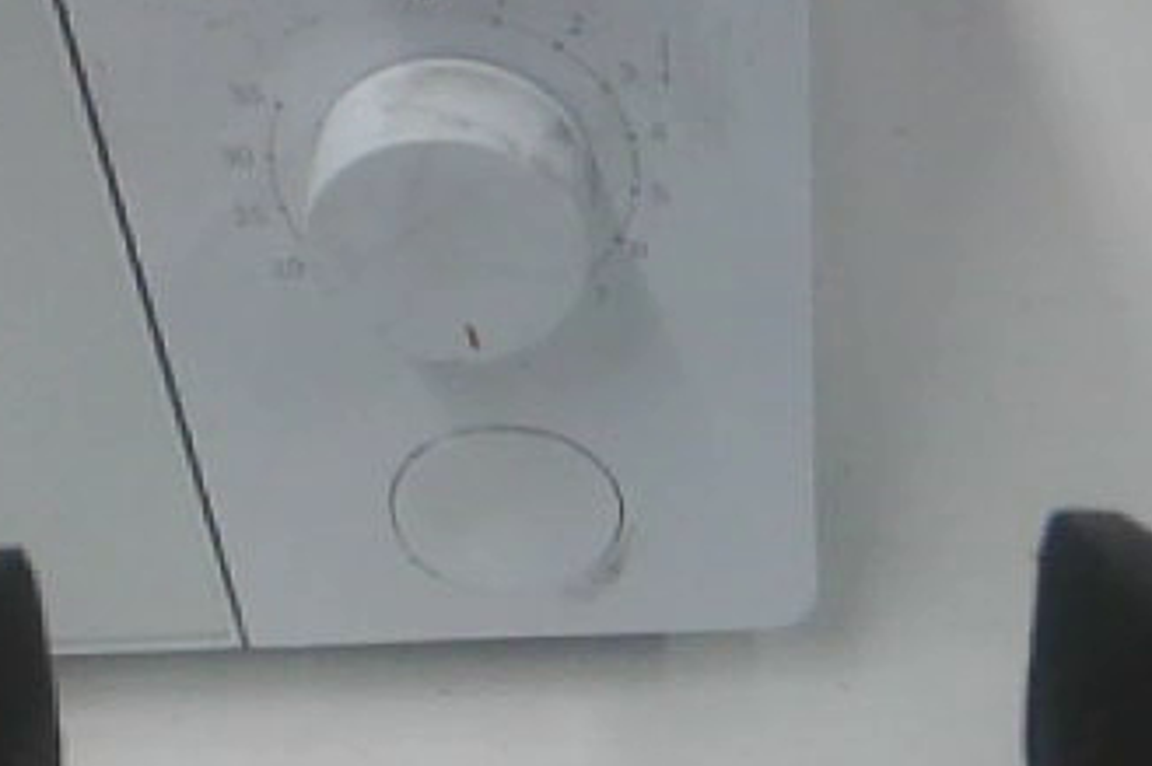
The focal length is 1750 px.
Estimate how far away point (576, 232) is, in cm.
21.5
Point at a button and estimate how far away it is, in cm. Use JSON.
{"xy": [509, 505], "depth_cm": 26.5}
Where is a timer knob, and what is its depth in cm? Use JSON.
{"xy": [449, 197], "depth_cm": 21.2}
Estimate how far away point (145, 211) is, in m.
0.24
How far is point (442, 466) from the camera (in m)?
0.26
